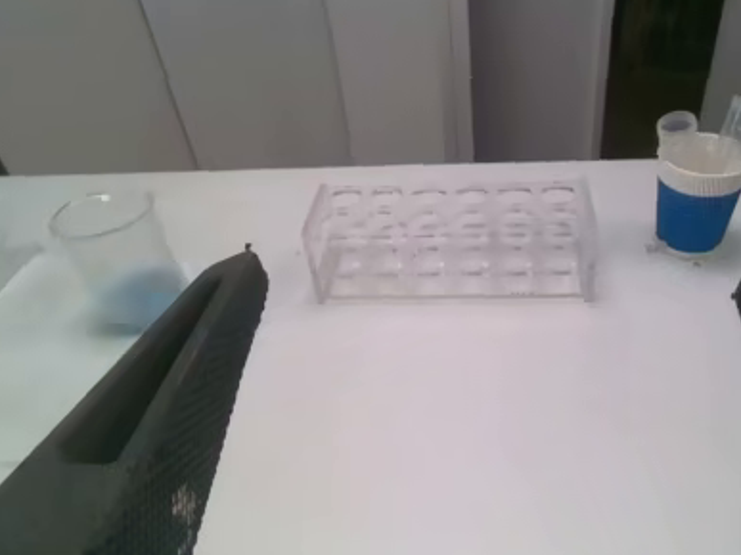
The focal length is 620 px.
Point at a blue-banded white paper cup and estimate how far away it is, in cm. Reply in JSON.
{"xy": [707, 167], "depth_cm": 50.4}
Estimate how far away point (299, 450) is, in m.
0.426
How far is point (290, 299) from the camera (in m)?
0.549
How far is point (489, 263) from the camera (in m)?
0.524
